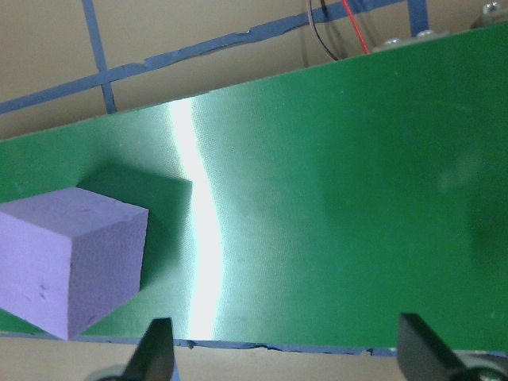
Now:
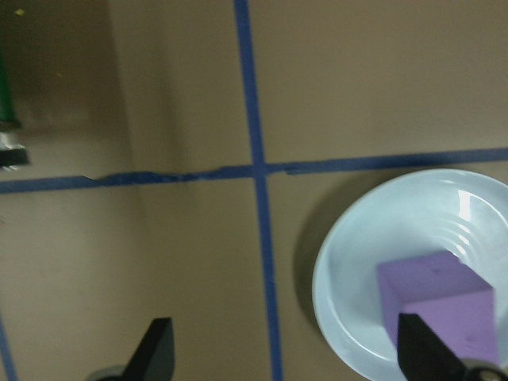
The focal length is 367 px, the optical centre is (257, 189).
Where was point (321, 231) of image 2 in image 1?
out of view
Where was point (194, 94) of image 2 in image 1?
out of view
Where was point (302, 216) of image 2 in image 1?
out of view
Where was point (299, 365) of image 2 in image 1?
out of view
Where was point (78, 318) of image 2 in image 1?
out of view
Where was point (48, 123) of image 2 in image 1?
out of view
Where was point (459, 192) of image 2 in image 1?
out of view
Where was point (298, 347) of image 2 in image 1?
out of view
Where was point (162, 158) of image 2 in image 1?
out of view
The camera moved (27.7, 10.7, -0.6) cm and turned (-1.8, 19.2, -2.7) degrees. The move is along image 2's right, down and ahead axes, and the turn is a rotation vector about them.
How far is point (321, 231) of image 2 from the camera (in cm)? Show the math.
Same point in image 1: out of view, so can't triangulate
Depth ≈ 29.4 cm
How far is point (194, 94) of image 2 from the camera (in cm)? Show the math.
Same point in image 1: out of view, so can't triangulate
Depth ≈ 27.2 cm
